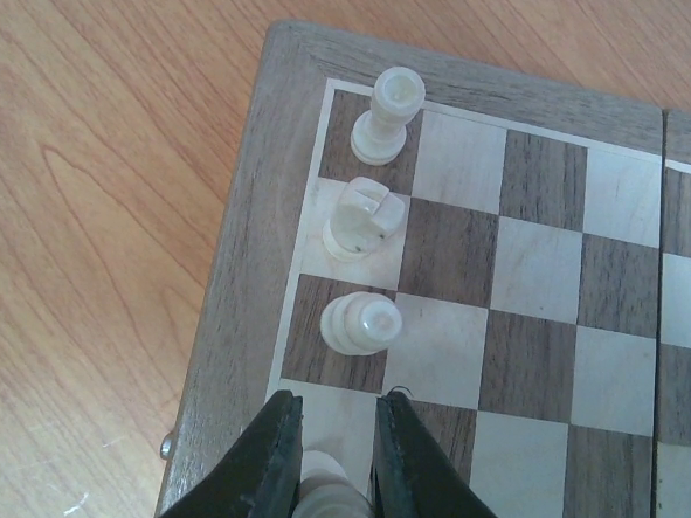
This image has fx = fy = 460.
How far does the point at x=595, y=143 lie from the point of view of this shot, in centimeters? 15.8 cm
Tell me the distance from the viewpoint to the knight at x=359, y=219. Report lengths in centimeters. 10.6 cm
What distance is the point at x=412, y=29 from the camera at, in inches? 7.2 in
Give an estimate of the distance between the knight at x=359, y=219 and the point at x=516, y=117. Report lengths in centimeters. 8.3 cm
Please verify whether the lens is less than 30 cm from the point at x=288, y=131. Yes
